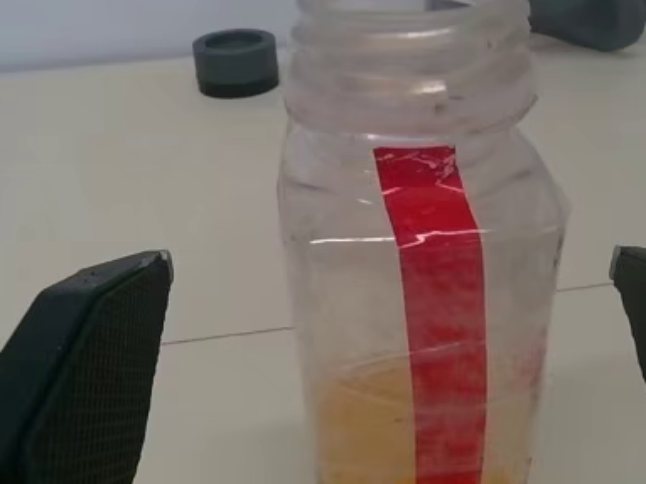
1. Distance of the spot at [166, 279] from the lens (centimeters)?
roughly 9.9 centimeters
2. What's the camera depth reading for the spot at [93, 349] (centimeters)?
roughly 7.2 centimeters
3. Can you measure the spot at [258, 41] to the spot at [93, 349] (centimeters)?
roughly 44.7 centimeters
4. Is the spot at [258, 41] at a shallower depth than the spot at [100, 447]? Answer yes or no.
no
